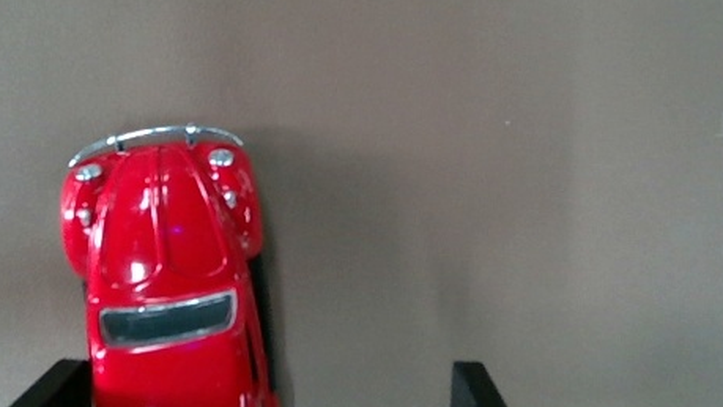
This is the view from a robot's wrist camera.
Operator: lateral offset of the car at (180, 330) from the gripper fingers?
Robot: left by 1.9 cm
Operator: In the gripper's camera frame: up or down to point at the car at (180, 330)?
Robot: up
